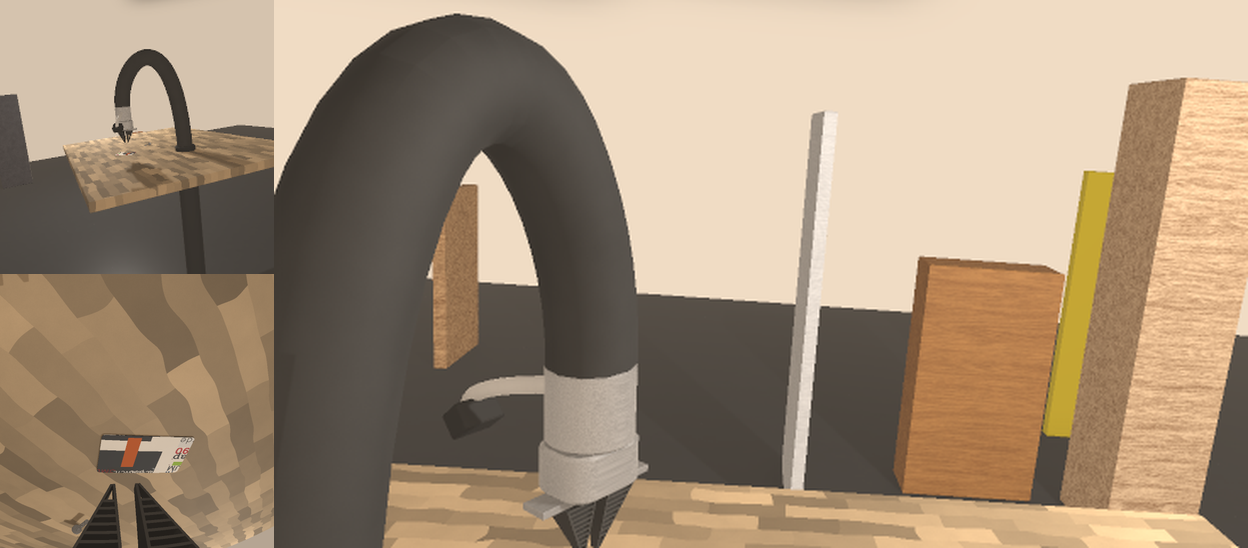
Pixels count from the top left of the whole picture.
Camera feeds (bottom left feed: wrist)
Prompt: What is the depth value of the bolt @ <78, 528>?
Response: Close to 29 centimeters.

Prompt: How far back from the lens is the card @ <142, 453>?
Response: Around 21 centimeters.

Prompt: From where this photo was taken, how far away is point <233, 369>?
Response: Roughly 17 centimeters from the viewpoint.

